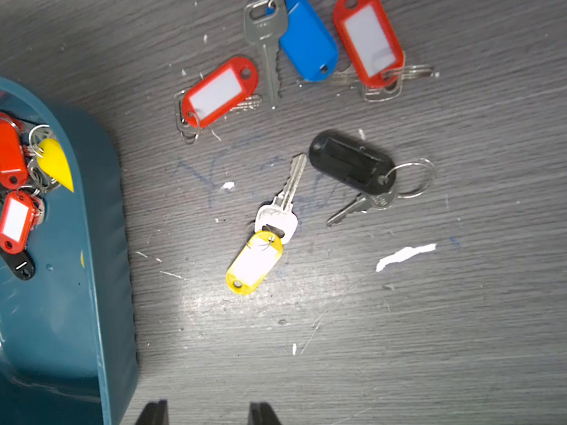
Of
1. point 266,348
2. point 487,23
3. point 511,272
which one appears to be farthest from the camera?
point 266,348

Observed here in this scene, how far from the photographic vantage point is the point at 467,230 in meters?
0.210

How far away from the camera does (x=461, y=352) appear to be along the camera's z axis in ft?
0.745

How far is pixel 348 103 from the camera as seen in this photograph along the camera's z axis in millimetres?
197

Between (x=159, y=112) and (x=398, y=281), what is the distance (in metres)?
0.178

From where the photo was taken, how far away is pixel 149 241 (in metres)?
0.225

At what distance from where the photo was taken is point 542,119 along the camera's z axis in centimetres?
19.5

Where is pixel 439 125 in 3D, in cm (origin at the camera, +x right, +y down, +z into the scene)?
(7.9, -4.2, 19.8)

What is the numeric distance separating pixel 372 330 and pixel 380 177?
0.305 feet

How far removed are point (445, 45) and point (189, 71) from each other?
135 millimetres

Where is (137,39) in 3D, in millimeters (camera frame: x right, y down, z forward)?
(-90, -99, 194)

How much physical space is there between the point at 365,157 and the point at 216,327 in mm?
147

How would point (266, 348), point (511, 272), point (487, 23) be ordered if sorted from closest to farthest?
point (487, 23)
point (511, 272)
point (266, 348)

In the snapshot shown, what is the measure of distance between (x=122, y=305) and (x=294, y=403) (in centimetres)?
14.2

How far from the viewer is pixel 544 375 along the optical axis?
227 mm

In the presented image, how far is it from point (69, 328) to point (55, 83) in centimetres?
17.7

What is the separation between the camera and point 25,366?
24.6cm

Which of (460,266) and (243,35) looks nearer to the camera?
(243,35)

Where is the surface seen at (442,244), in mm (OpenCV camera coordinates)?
(88, 18, 212)

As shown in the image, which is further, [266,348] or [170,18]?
[266,348]

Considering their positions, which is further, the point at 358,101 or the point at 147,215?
the point at 147,215

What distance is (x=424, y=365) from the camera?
0.231 meters

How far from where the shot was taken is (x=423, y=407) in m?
0.238
